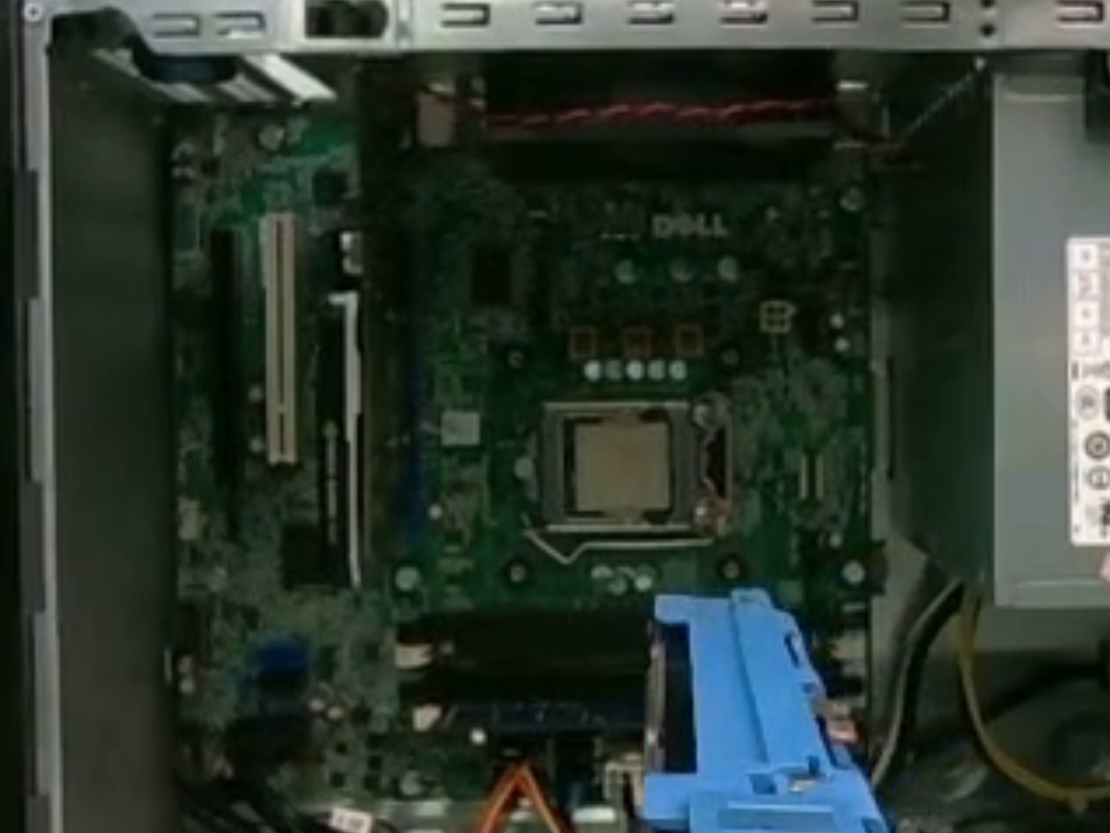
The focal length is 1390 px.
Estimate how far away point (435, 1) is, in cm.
32.8
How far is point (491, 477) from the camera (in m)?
0.485
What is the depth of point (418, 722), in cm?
46.3
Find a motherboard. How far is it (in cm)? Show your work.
Location: (498, 400)
Endpoints: (180, 453), (873, 453)
Size in the image = 873 − 180 = 693 px
Physical size ≈ 24.2 cm
Depth = focal length × physical size / size in the image = 1390 × 24.2 / 693 = 48.5 cm
